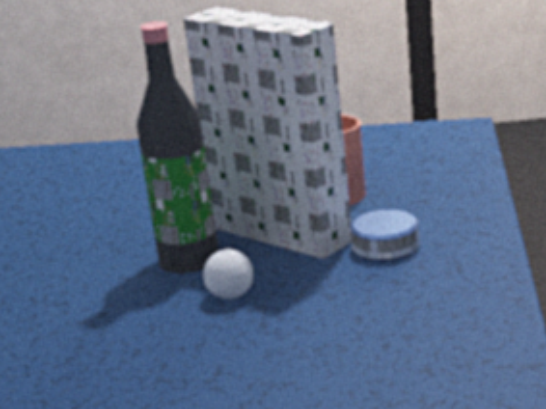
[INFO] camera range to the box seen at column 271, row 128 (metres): 1.4
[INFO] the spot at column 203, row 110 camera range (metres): 1.5
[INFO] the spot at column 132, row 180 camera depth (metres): 1.8
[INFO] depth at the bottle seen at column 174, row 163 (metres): 1.4
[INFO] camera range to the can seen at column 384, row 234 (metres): 1.4
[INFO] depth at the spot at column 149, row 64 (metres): 1.4
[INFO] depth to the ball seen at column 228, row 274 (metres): 1.3
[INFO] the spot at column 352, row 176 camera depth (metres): 1.6
